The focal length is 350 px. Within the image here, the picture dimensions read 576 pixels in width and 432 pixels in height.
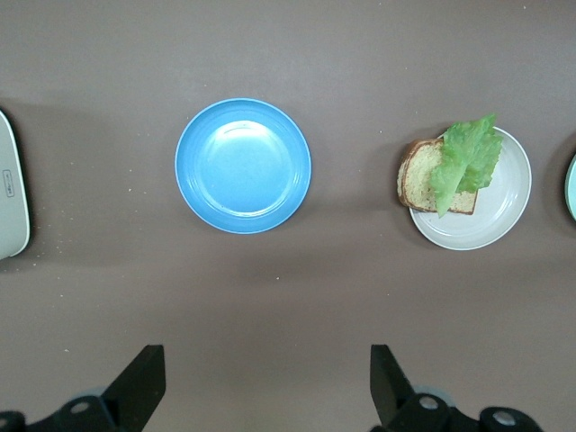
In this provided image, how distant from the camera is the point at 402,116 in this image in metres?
0.532

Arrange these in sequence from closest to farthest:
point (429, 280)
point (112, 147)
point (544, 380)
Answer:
point (112, 147)
point (429, 280)
point (544, 380)

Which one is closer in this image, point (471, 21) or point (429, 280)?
point (471, 21)

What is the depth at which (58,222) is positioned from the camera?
538mm

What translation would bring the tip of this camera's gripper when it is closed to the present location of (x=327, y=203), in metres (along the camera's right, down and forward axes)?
(0.068, -0.088, 0.392)

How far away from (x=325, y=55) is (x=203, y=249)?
13.77 inches

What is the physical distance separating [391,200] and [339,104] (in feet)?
0.560

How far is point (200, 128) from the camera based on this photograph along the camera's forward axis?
19.85 inches

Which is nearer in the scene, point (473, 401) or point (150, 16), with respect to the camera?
point (150, 16)

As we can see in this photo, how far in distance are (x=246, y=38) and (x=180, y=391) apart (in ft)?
1.954

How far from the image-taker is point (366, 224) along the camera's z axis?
0.569 meters

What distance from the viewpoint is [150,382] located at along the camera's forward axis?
0.444ft

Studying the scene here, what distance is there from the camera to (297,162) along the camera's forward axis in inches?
20.73

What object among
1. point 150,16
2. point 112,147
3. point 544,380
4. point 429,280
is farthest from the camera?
point 544,380

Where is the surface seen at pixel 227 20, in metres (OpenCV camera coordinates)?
(-0.090, -0.281, 0.487)

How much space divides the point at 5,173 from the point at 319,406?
0.627 m

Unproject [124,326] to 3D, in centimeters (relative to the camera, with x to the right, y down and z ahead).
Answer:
(-28.1, 17.9, 58.5)

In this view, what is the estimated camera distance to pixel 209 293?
58.0 cm

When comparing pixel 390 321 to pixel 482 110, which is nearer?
pixel 482 110

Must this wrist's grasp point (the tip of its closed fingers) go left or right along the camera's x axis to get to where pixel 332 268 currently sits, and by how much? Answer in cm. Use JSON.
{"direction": "right", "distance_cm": 7.9}

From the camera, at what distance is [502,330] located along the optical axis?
629mm

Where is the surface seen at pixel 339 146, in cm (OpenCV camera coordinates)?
(7.5, -11.4, 53.7)

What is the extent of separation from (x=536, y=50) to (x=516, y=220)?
25.9 centimetres

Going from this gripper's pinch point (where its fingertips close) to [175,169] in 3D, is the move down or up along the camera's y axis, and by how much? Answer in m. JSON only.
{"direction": "up", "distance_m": 0.135}

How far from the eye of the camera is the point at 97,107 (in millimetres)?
503

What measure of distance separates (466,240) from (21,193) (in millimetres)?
688

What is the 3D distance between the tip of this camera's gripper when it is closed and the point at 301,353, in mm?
484
